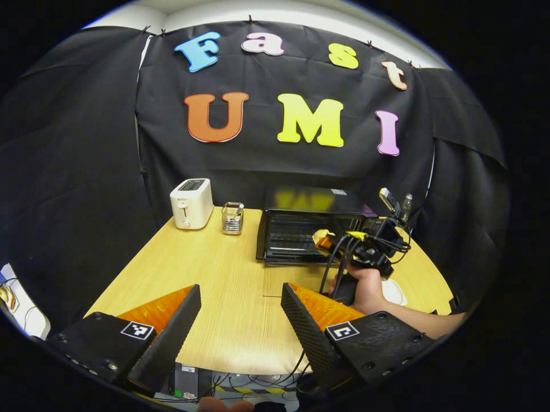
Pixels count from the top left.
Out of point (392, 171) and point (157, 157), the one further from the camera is point (392, 171).
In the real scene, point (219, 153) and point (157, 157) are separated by 0.31 m, point to point.
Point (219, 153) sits 0.79 m from the camera.
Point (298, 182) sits 0.88 m from the camera.
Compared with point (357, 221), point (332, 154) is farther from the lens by 0.39 m.
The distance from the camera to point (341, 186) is 0.90 m.
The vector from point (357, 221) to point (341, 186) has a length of 0.48 m.
